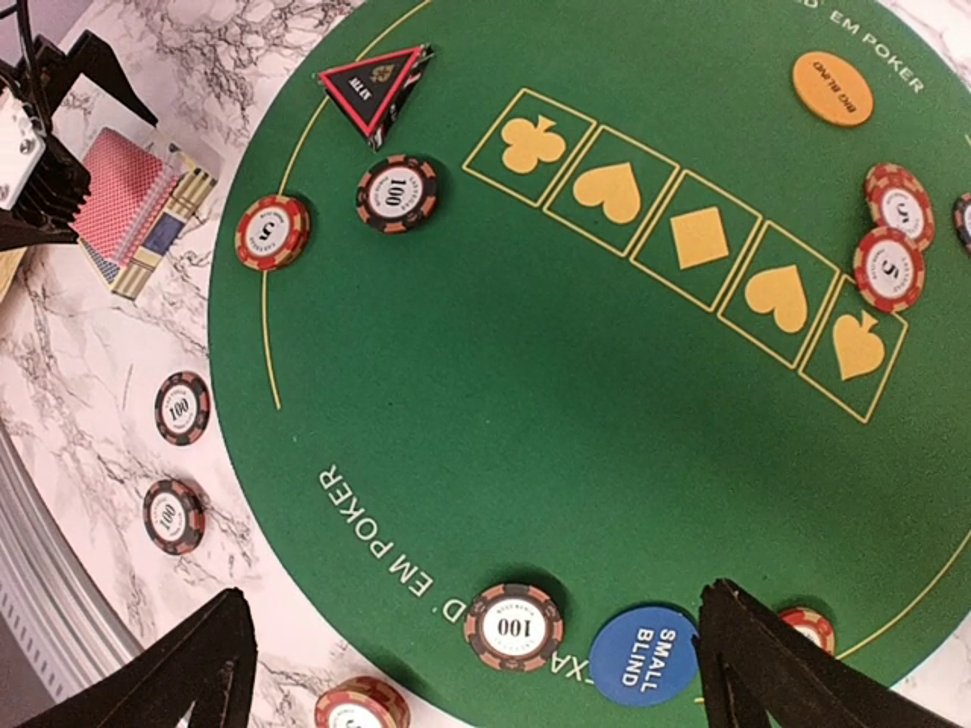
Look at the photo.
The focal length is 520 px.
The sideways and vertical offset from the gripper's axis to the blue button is 71 mm right and 108 mm down.
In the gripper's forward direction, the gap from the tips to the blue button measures 54 mm.
